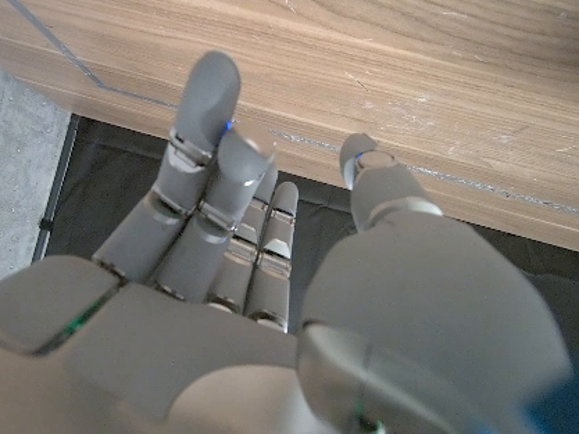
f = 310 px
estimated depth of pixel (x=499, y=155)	0.408m
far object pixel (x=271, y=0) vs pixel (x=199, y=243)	pixel (x=271, y=0)
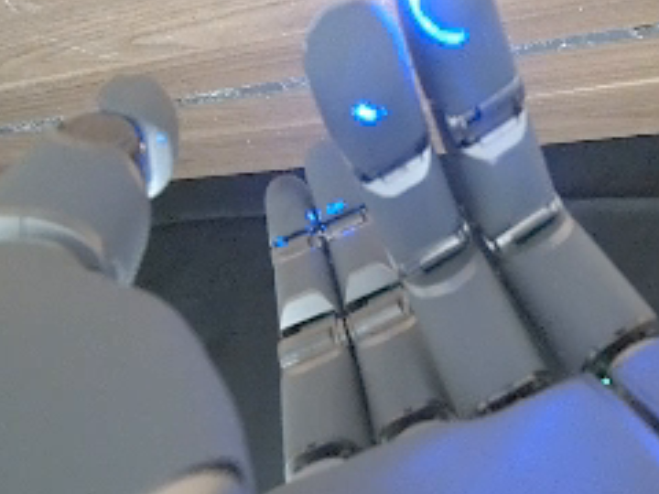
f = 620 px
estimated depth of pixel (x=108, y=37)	0.378m
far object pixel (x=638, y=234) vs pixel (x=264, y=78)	pixel (x=638, y=234)
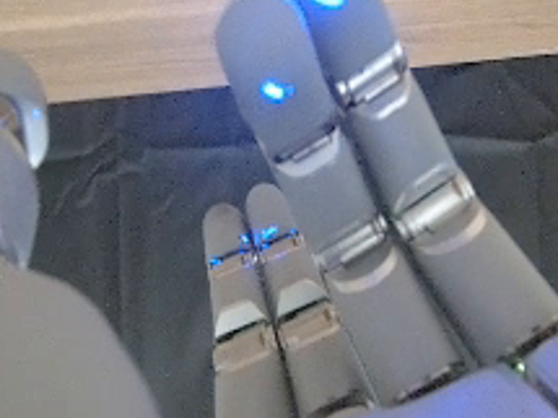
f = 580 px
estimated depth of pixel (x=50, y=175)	0.573m
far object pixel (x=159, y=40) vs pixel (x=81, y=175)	pixel (x=81, y=175)
